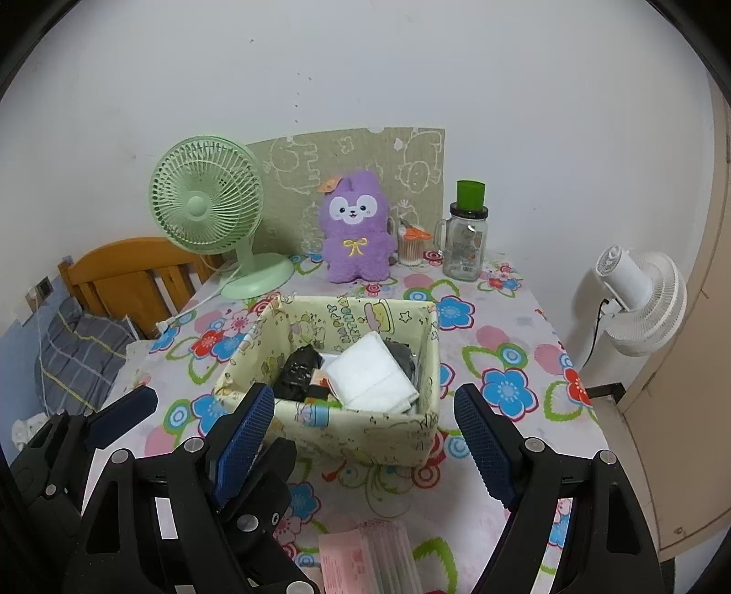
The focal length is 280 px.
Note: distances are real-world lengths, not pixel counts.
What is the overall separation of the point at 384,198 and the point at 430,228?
0.457 feet

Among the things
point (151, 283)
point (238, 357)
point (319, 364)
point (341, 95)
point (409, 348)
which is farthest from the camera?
point (151, 283)

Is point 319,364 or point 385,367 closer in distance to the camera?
point 385,367

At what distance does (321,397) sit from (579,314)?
2.738ft

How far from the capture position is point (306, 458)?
26.5 centimetres

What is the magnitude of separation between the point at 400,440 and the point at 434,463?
3.03 inches

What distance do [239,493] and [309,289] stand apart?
47.5cm

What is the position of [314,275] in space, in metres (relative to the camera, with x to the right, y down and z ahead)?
(-0.101, -0.078, 0.571)

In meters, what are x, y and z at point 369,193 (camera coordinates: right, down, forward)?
(0.011, -0.232, 0.510)

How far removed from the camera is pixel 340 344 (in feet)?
1.160

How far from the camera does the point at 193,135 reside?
0.476 meters

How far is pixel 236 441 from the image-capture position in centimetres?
7.6

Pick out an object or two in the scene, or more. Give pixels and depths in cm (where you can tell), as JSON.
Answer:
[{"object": "purple plush bunny", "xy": [357, 229], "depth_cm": 49.7}, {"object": "pink tissue pack", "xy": [370, 560]}, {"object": "white folded cloth", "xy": [373, 377], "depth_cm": 26.9}, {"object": "pale yellow cartoon-print fabric box", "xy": [366, 430], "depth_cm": 20.3}, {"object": "black crinkled roll", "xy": [297, 373], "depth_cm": 32.0}, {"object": "cotton-swab cup", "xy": [411, 247], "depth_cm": 54.8}]

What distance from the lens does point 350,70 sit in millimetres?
401

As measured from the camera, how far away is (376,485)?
238mm

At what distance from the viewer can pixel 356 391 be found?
0.264 meters

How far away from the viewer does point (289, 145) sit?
0.506 meters

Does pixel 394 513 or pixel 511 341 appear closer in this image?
pixel 394 513
